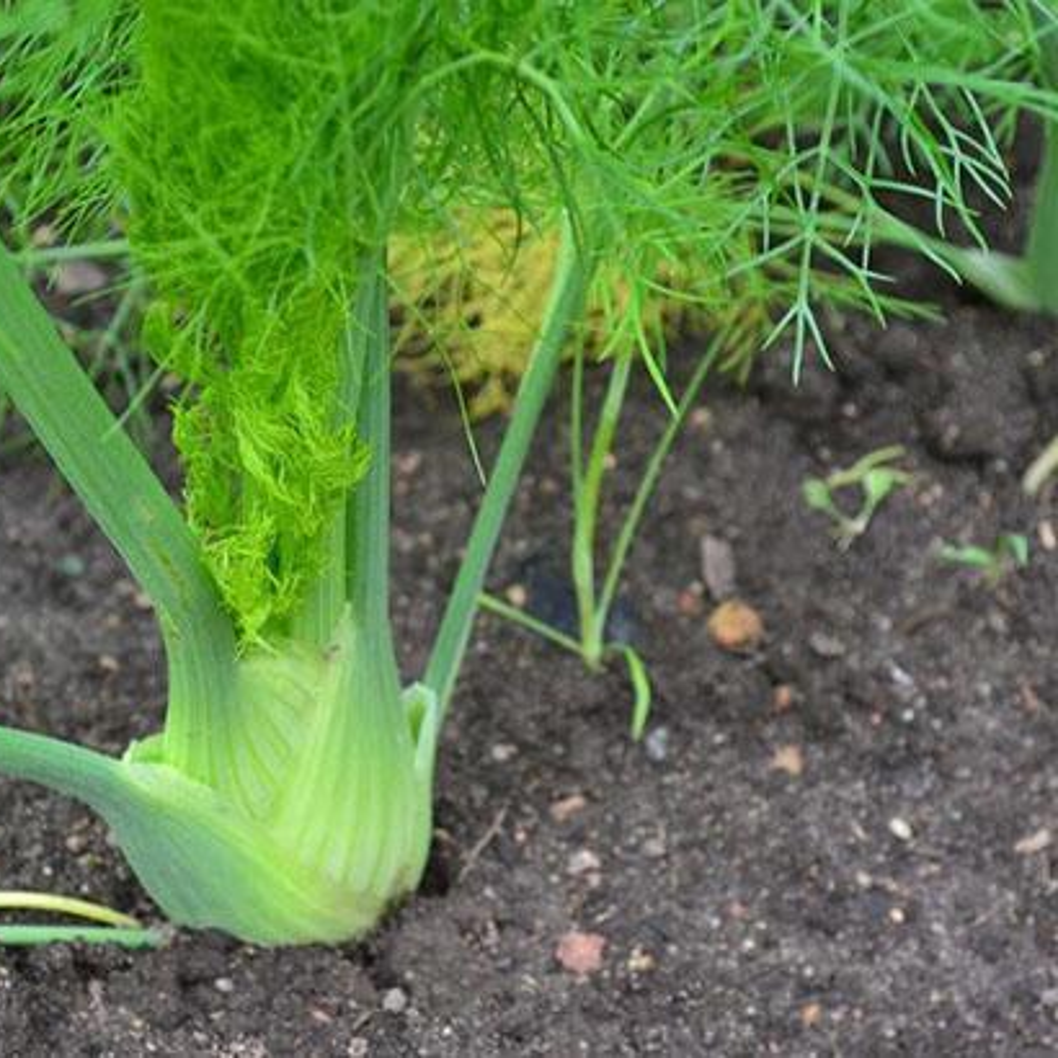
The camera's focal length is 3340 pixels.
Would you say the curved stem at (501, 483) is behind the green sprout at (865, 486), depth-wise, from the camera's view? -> no
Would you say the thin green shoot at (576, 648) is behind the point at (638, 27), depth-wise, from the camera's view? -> yes
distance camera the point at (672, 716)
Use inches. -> 34 in
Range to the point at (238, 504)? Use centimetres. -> 76 cm
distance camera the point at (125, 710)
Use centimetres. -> 88 cm
